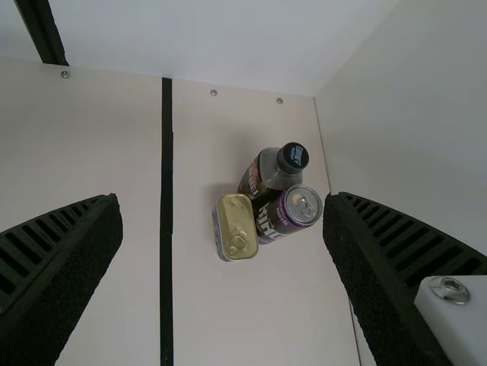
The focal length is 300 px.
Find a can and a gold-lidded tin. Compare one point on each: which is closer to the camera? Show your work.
Can: pixel (297, 210), depth: about 37.8 cm
Gold-lidded tin: pixel (236, 234), depth: about 44.8 cm
Comparison: 37.8 < 44.8
Closer to the camera: can
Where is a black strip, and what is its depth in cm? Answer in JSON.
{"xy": [36, 13], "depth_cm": 41.2}
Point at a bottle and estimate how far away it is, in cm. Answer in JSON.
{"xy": [276, 169], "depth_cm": 40.4}
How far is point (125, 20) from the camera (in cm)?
43.5
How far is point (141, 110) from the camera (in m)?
0.521
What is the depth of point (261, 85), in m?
0.604
